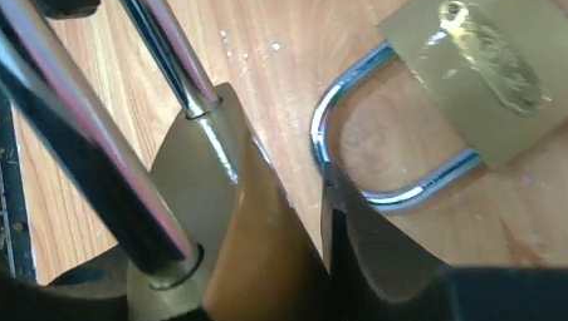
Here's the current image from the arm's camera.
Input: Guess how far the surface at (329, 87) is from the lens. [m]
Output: Its depth is about 0.204 meters.
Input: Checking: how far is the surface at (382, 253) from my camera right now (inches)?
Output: 3.4 inches or so.
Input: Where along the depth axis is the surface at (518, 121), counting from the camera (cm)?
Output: I'd say 17.4 centimeters.
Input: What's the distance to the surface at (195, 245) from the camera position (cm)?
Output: Approximately 6.7 centimeters.
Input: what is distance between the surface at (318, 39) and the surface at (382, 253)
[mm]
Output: About 144 millimeters apart.
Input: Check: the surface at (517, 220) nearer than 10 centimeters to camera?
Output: No
